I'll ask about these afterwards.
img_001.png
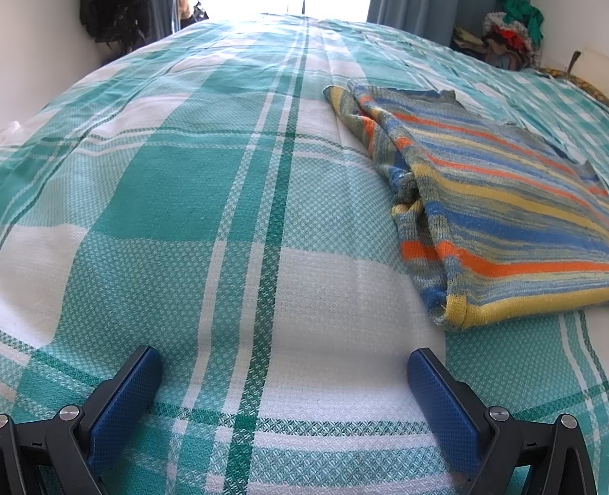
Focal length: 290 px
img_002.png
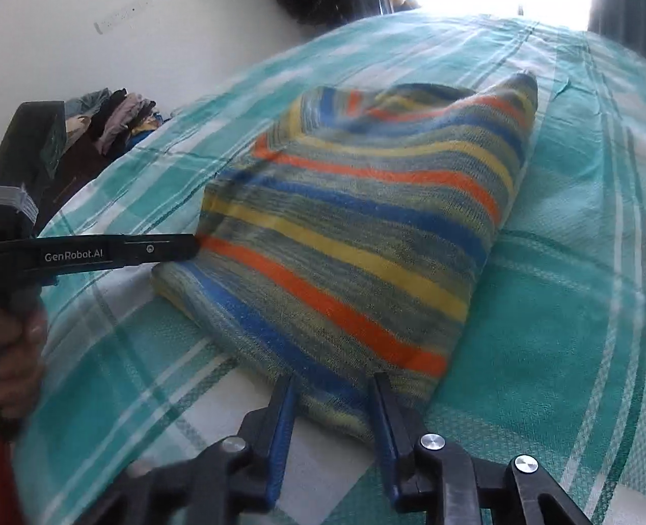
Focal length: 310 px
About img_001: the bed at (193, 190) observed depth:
13.8 cm
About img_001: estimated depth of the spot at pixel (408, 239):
12.8 cm
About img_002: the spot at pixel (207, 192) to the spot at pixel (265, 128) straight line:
12.9 cm
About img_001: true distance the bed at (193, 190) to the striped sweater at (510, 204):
18.9 cm
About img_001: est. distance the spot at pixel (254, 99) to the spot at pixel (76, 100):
23.5 cm
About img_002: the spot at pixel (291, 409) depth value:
9.1 cm
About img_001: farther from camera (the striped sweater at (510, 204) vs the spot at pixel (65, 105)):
The spot at pixel (65, 105)
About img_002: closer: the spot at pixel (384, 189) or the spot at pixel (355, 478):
The spot at pixel (355, 478)
